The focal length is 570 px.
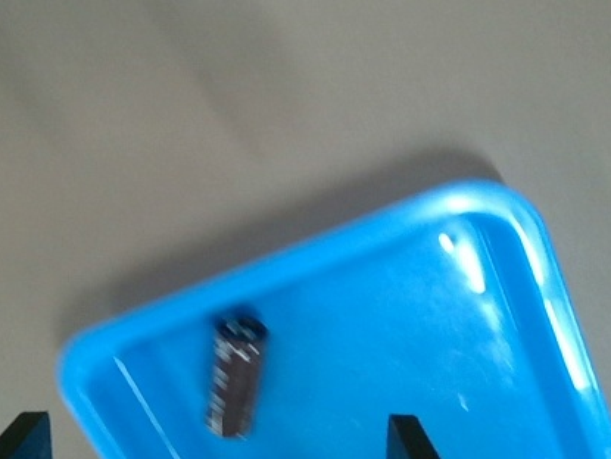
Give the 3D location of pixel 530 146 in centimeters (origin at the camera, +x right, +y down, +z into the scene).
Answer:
(10.9, -4.1, 28.8)

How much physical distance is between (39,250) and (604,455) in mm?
321

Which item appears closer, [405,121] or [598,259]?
[405,121]

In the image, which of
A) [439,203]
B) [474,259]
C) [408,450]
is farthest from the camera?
[474,259]

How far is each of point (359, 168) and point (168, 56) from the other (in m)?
0.110

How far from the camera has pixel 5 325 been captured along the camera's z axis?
32.7cm

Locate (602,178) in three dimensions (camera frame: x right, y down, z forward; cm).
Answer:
(14.5, -2.5, 29.3)

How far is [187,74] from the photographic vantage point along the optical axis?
10.98 inches

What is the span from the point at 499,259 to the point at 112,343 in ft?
0.672

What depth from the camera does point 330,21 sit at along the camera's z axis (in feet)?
0.887

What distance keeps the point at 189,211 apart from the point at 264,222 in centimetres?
4.1

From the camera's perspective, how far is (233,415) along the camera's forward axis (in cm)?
31.1

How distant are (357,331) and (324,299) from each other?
2.7cm

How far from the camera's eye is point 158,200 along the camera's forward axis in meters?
0.300

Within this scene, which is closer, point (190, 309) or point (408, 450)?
point (408, 450)

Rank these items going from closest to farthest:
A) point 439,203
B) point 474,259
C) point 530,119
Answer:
point 439,203 → point 530,119 → point 474,259

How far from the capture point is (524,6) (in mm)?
268

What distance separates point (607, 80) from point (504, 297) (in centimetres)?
11.7

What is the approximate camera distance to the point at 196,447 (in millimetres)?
351

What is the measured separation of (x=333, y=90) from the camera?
28.1 centimetres

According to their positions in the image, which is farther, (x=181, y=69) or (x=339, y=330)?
(x=339, y=330)

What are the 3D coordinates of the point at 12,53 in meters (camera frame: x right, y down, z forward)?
(-0.148, -0.089, 0.276)

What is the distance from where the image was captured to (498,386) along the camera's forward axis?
33.0cm
